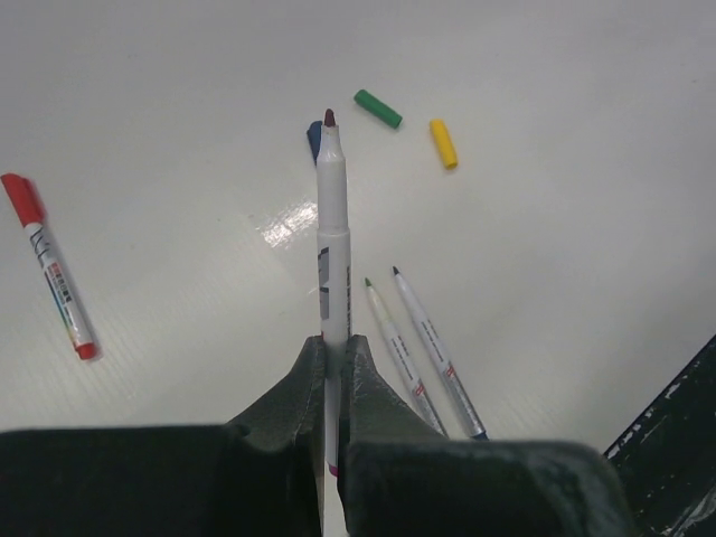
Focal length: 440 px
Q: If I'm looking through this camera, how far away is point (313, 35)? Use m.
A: 0.377 m
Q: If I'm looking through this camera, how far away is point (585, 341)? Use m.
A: 0.324 m
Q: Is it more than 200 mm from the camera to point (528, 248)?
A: yes
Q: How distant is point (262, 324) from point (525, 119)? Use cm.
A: 28.3 cm
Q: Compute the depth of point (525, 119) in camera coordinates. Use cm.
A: 37.9 cm
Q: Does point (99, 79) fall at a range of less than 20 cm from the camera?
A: no
